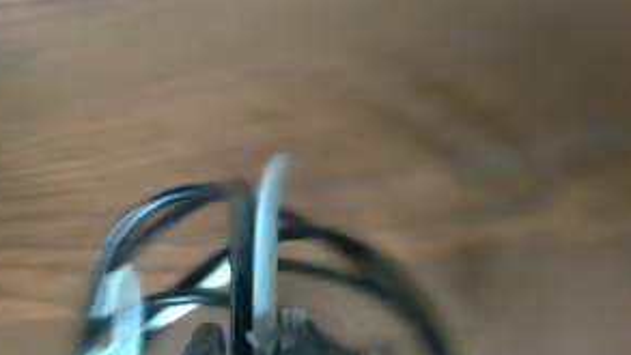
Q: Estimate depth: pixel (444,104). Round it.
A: 36 centimeters
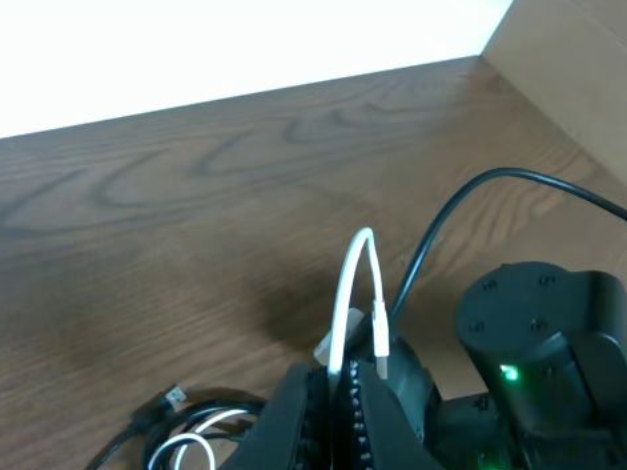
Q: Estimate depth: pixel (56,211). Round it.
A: 41 centimeters
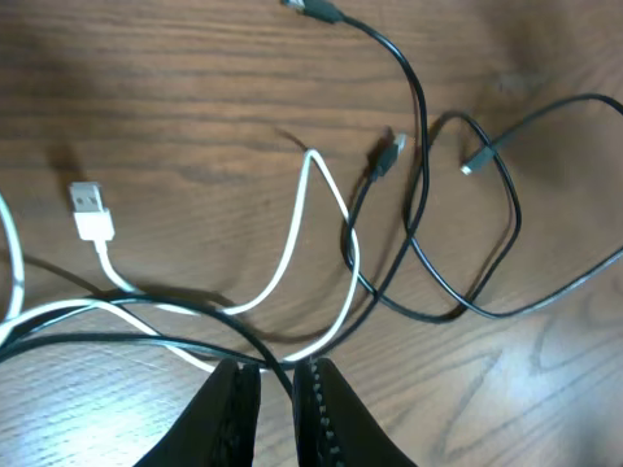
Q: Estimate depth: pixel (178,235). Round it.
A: 22 centimeters
